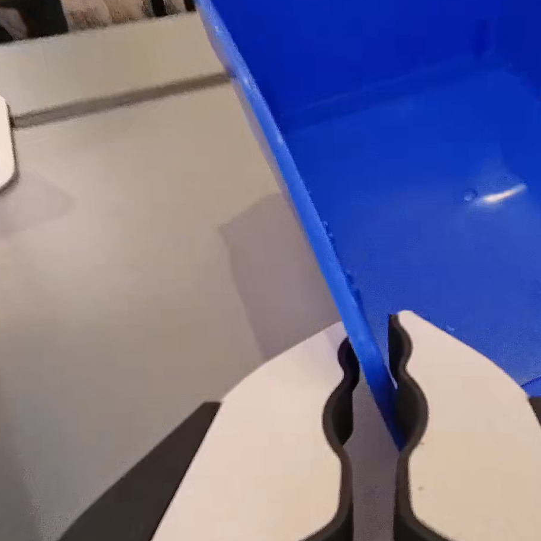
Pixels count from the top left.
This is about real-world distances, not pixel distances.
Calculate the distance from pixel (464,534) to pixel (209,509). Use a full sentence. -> The estimated distance from pixel (209,509) to pixel (464,534) is 3.8 cm.
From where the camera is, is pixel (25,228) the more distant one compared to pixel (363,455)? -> Yes.
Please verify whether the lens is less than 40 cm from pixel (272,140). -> Yes.
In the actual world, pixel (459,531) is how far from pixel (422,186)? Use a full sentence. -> The distance of pixel (459,531) from pixel (422,186) is about 23.3 cm.
